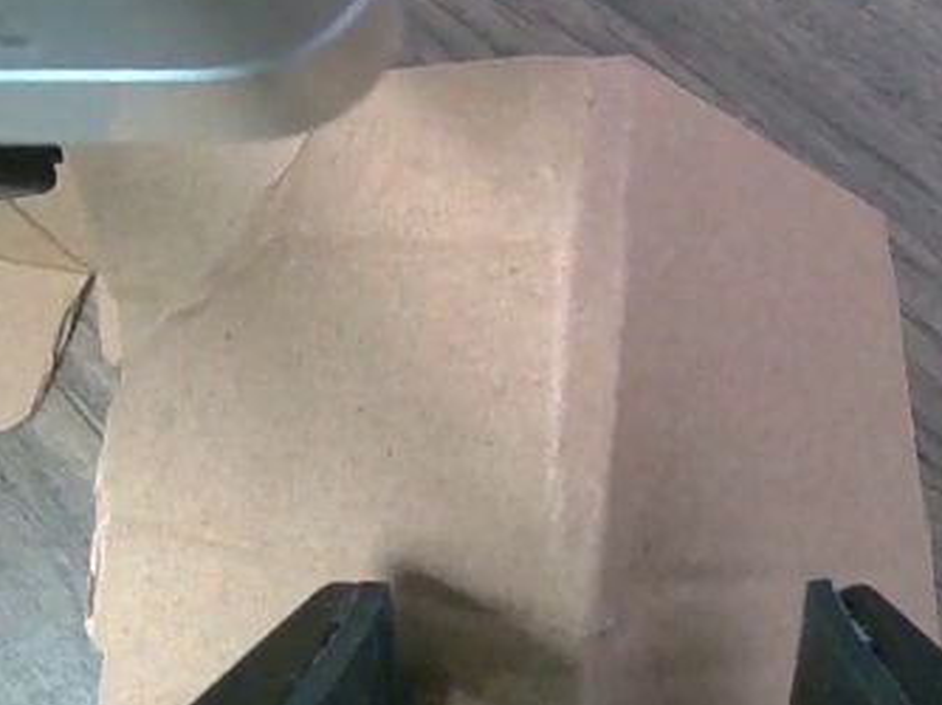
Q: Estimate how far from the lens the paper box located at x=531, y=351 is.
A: Approximately 9.1 cm.
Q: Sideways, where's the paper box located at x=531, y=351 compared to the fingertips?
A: From here, 0.6 cm to the left.
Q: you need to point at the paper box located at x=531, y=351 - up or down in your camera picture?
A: It has to go up to point at the paper box located at x=531, y=351.
